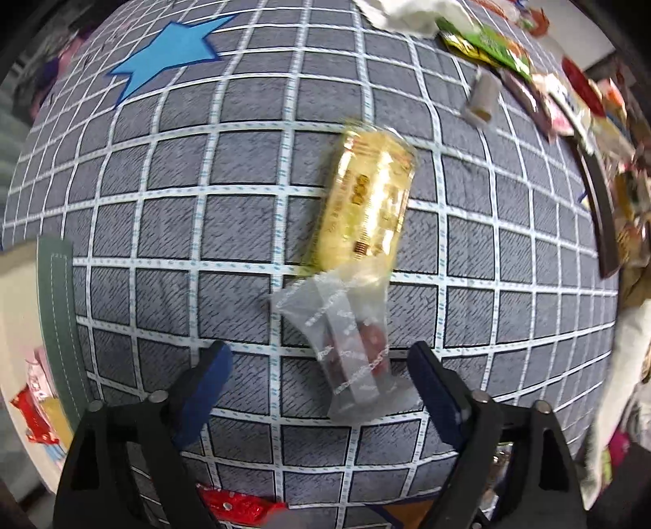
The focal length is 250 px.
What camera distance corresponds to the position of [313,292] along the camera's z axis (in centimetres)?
10.8

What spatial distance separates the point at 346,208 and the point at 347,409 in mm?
100

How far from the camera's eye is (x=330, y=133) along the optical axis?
12.0 centimetres

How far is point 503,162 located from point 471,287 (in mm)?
97

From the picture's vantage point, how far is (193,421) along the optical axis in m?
0.067

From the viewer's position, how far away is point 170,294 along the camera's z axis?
0.373 ft

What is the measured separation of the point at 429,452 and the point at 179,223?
8.30 inches

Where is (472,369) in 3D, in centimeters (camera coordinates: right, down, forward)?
(9.8, 6.1, 13.1)

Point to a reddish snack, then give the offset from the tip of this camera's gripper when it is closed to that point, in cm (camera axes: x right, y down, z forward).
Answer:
(350,337), offset (1.4, -0.6, -1.9)

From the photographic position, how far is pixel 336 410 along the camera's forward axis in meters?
0.115

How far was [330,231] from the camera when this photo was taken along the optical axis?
0.113 meters

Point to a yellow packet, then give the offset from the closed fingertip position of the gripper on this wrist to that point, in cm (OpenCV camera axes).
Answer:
(366, 203), offset (2.2, -6.8, -1.8)

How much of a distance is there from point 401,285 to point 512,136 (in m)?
0.160

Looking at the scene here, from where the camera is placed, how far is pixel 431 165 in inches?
4.99

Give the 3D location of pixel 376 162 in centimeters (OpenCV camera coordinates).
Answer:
(2.8, -5.5, 11.0)

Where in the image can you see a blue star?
[171,52]

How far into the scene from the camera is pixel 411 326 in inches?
5.03

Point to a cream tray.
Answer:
(16, 317)
